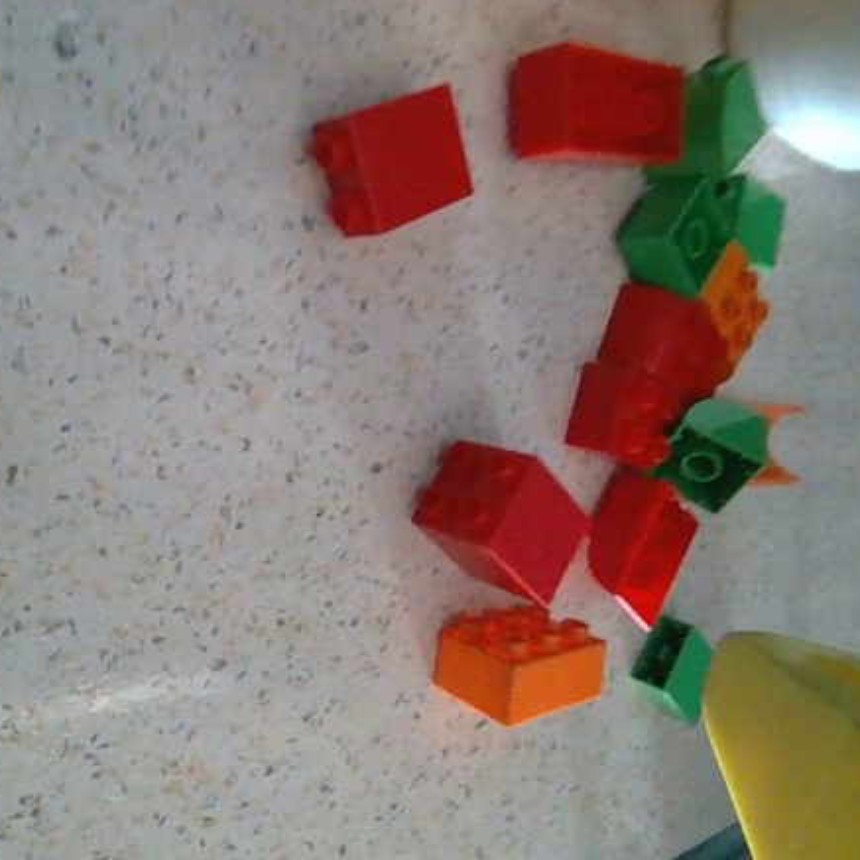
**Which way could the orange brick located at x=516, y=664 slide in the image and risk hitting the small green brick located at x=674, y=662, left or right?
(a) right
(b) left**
a

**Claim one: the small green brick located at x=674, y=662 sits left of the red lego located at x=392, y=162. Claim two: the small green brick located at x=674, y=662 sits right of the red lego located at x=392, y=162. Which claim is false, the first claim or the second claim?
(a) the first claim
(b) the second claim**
a

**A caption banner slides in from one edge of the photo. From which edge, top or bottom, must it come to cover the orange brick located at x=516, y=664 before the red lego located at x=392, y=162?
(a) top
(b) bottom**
b

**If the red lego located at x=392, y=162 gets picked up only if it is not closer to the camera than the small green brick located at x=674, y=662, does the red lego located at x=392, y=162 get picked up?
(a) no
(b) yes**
a

